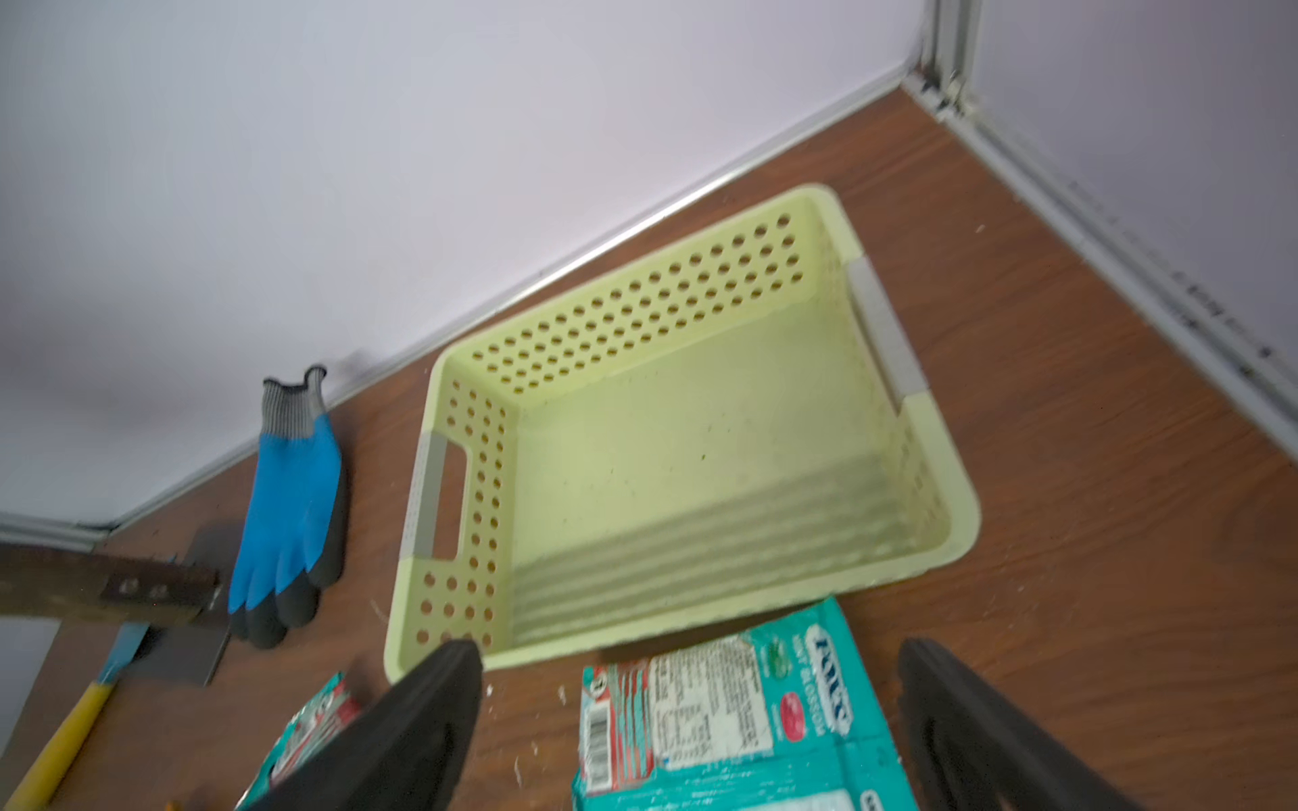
Give your best guess for how wide the pale yellow-green basket located at [703, 434] is.
(1) 31.1 centimetres
(2) 17.8 centimetres

(1)

how far is the teal packet located at [738, 709] from the pale yellow-green basket located at [703, 434] in real life
(1) 9.9 centimetres
(2) 6.2 centimetres
(3) 15.9 centimetres

(3)

ok so the teal packet located at [738, 709] and the pale yellow-green basket located at [703, 434], which one is further away from the camera in this shot
(1) the pale yellow-green basket
(2) the teal packet

(1)

